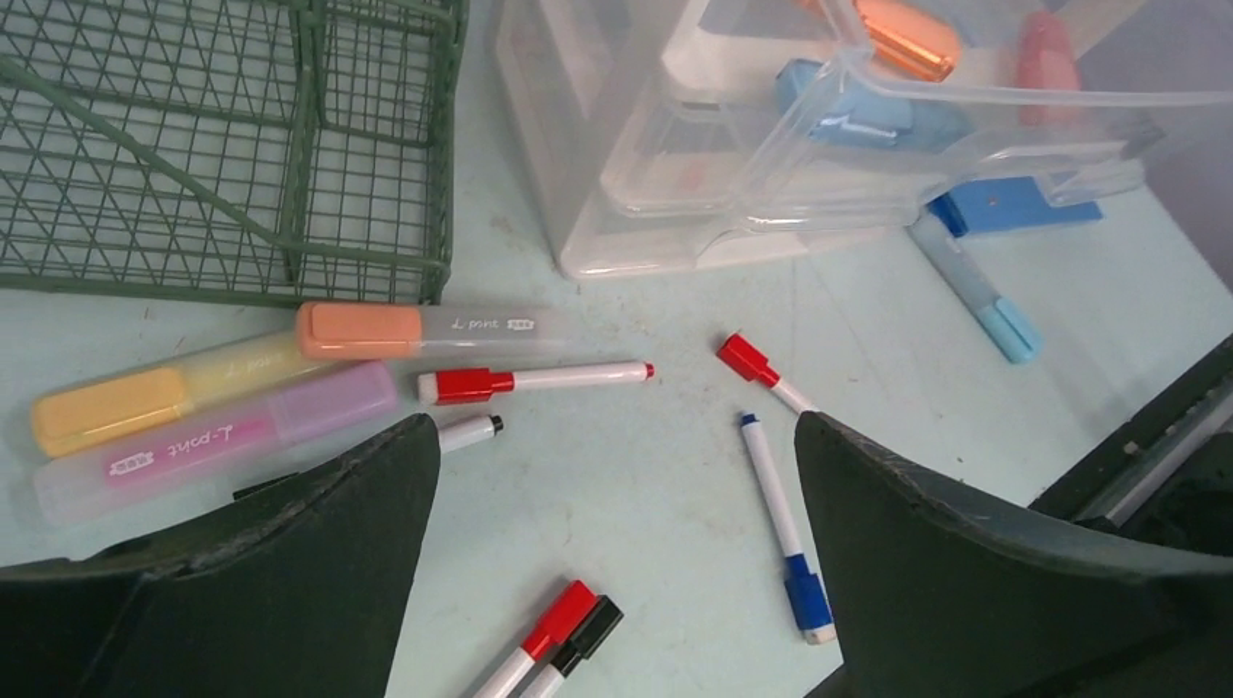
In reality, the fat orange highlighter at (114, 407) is 20 millimeters wide.
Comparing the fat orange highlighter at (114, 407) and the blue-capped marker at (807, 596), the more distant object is the blue-capped marker.
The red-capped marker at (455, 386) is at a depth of 269 millimeters.
